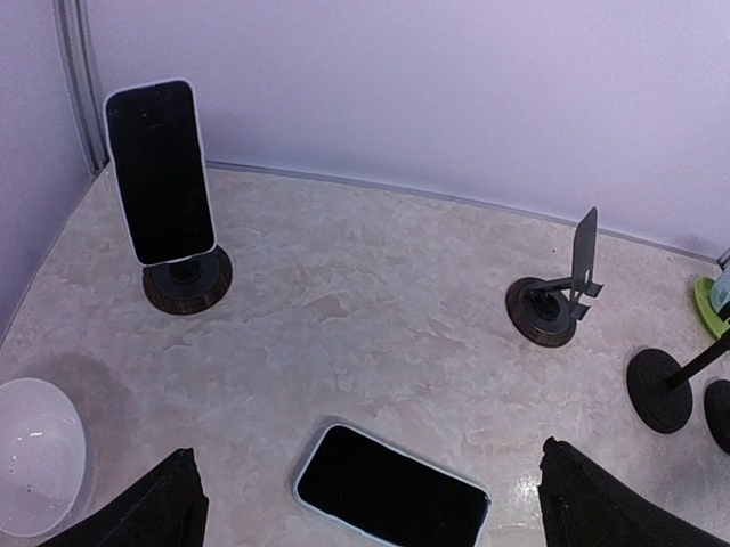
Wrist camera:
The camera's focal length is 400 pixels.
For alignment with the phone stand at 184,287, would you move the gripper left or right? left
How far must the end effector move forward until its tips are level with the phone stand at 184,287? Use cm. 25.7 centimetres
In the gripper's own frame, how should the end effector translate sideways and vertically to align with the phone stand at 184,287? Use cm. left: 17.5 centimetres; down: 8.3 centimetres
